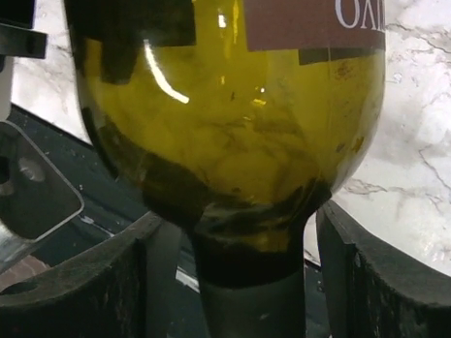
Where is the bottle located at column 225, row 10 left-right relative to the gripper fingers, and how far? 0.2 cm to the left
